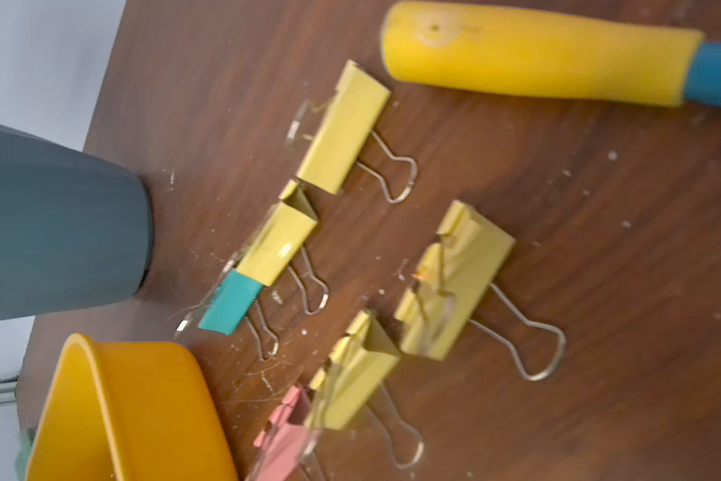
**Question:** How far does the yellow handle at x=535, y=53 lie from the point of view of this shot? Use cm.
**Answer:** 12.6 centimetres from the camera.

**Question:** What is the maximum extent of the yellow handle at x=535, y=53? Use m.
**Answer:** Maybe 0.097 metres.

